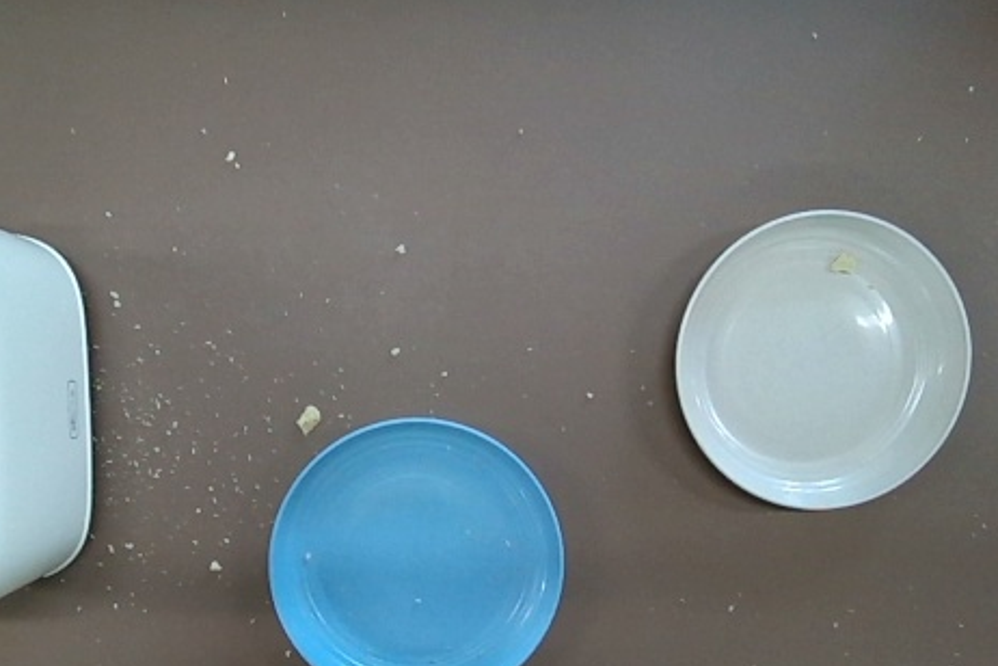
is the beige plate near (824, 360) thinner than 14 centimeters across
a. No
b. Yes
a.
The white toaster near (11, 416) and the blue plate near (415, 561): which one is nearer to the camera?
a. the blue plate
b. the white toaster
b.
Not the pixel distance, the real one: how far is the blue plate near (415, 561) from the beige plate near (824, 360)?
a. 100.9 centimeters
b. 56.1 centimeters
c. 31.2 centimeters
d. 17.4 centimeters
c.
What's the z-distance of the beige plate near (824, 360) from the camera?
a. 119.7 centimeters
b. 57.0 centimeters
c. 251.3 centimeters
b.
